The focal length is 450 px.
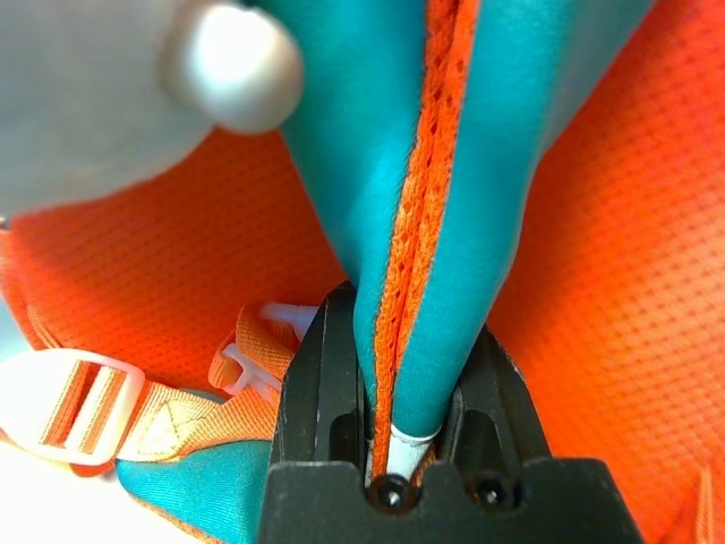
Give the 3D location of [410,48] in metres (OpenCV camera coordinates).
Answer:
(0.009, -0.037, 0.072)

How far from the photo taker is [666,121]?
92 mm

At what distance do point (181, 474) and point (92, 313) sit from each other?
0.184ft

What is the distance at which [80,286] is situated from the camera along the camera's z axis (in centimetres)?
13.2

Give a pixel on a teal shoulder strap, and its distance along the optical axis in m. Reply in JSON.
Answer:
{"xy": [475, 204], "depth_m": 0.070}

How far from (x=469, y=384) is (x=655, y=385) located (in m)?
0.057

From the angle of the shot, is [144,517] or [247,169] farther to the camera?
[144,517]

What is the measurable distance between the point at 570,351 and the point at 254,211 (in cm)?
8.9

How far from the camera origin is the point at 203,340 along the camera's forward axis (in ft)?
0.450

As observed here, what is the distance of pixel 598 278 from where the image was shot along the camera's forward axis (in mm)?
104

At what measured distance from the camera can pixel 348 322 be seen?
0.324 ft

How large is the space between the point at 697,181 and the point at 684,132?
0.036ft

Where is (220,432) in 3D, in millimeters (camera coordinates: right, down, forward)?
(-42, 50, 137)

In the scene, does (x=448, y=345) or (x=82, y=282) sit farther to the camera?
(x=82, y=282)

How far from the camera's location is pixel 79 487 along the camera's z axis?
0.584ft

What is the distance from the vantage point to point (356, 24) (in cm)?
7.2

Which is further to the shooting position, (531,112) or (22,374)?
(22,374)

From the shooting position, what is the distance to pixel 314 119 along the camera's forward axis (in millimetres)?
82
